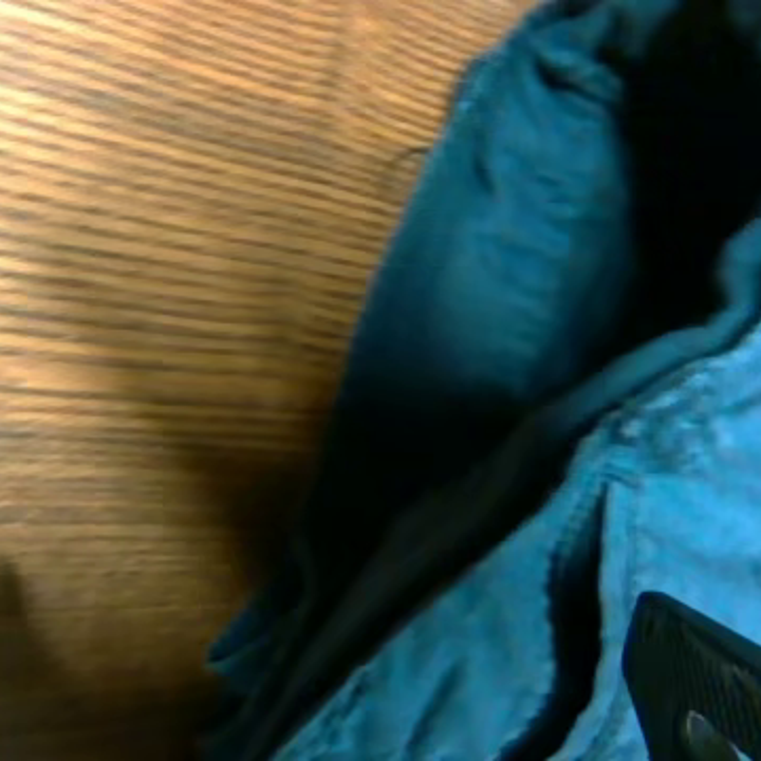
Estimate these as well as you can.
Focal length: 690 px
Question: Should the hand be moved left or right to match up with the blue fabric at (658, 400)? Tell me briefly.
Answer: That's right.

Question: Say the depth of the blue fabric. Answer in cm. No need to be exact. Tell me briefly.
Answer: Somewhere near 18cm.

